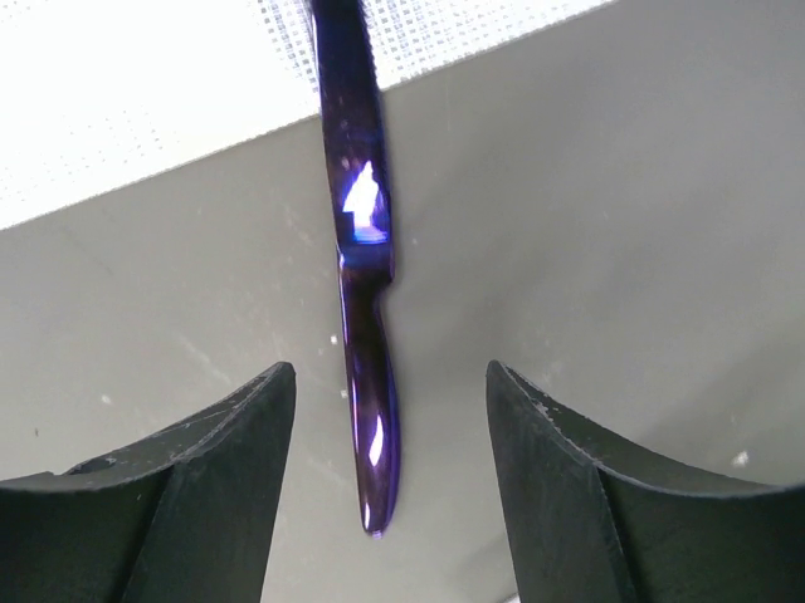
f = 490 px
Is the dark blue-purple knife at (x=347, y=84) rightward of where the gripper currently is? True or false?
False

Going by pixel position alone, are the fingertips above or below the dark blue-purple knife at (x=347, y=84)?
Below

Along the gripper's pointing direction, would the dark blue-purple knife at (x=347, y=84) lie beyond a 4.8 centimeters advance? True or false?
True

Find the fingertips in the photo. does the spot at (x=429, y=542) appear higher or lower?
Lower

